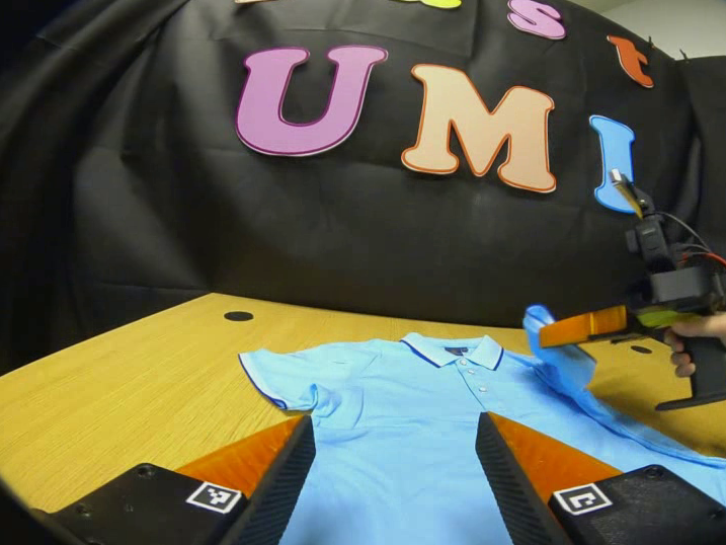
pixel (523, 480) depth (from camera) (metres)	0.075
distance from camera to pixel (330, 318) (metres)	0.582
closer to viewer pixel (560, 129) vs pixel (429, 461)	pixel (429, 461)
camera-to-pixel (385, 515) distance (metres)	0.148
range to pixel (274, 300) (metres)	0.650
